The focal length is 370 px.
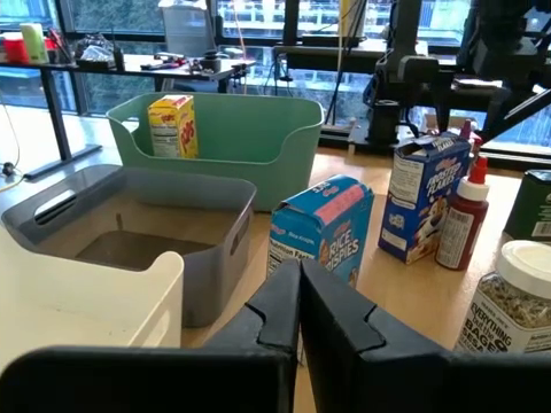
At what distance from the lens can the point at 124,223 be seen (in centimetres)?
43.9

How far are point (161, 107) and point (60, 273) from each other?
0.868 ft

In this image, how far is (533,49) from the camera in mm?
390

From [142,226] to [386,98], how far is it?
0.47m

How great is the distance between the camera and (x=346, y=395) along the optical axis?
0.06 meters

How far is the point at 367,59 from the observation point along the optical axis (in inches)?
43.89

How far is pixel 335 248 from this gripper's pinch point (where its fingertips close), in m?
0.14

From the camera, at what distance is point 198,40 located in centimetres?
304.7

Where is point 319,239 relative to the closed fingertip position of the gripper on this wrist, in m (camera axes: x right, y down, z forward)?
(0.021, 0.000, 0.119)

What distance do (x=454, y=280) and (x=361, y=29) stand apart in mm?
1096

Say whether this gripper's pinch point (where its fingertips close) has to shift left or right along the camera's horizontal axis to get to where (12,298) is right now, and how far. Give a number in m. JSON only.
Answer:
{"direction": "left", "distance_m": 0.232}

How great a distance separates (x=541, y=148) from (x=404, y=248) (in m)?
0.53

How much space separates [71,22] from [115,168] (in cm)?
386.0

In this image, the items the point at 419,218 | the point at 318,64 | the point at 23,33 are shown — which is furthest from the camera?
the point at 23,33

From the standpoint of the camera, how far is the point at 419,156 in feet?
1.15

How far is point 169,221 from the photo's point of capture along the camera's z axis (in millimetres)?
438

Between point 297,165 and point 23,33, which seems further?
point 23,33

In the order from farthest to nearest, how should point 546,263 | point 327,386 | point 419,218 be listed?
point 419,218, point 546,263, point 327,386

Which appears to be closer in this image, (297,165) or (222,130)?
(297,165)

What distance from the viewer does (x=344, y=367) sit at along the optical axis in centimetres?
6.4

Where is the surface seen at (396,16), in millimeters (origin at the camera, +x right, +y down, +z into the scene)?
(199, -314, 621)

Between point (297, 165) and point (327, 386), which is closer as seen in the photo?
point (327, 386)

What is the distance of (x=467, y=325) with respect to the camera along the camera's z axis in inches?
10.43

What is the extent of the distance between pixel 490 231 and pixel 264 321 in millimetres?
492

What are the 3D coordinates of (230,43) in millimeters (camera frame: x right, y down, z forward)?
(-411, -1471, 3333)

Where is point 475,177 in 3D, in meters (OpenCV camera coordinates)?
(0.192, -0.028, 0.363)

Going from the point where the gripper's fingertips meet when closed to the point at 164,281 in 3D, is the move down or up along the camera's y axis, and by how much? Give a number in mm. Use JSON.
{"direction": "down", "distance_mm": 34}
